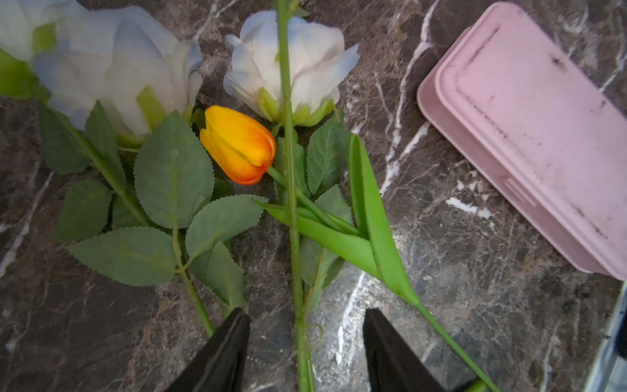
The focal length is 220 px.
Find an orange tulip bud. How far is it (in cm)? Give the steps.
Location: (238, 143)
Edge pixels: (218, 165), (252, 118)
Span in pixels = sqrt((252 - 218)**2 + (165 - 118)**2) = 58 px
Physical span ~ 3.1 cm
Depth = focal length * physical span / span in pixels = 220 * 3.1 / 58 = 11.8 cm
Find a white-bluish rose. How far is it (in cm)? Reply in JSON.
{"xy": [292, 61], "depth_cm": 11.8}
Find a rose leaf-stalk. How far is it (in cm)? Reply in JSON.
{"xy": [192, 291], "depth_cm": 13.3}
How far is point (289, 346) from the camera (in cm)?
15.8
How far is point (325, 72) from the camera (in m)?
0.124
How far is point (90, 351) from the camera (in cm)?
14.7
